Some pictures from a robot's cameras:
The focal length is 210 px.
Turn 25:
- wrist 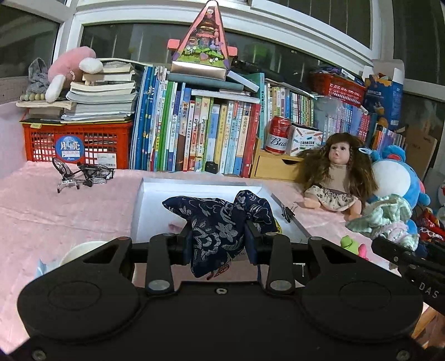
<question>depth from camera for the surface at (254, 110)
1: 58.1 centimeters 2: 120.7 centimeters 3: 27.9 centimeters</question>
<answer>1</answer>
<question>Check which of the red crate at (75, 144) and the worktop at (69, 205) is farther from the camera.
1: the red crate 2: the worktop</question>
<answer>1</answer>
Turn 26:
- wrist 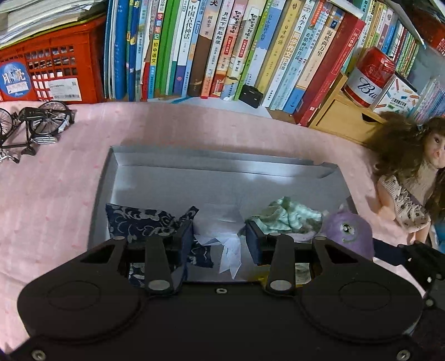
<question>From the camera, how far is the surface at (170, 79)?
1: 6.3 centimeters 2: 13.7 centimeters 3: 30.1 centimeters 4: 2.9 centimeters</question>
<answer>3</answer>
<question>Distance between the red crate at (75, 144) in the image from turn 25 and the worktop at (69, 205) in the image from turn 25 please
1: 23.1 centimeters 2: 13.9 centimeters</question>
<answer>1</answer>
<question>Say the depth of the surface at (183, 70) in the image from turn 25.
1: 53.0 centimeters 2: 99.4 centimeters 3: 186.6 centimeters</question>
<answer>1</answer>
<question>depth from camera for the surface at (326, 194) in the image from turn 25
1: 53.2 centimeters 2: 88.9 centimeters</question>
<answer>1</answer>
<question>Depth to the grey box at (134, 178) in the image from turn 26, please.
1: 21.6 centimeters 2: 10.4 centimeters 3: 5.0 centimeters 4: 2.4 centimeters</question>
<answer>1</answer>
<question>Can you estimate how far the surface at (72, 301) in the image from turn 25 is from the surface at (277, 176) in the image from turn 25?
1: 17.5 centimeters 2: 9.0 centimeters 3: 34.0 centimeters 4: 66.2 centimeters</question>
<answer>4</answer>
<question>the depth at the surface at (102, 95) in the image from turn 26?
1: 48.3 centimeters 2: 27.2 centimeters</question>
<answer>2</answer>
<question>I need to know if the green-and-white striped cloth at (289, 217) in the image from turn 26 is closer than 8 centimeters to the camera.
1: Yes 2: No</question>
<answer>2</answer>
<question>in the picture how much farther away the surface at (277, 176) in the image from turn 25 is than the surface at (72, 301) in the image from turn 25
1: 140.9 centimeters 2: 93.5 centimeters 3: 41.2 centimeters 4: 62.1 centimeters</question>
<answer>4</answer>
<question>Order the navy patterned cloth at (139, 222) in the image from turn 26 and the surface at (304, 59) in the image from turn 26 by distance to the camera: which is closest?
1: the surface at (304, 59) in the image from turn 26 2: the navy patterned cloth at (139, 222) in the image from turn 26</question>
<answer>2</answer>
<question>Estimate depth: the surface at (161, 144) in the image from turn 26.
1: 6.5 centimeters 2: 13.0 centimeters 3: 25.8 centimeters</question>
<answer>3</answer>
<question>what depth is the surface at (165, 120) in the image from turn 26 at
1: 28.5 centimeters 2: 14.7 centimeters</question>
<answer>1</answer>
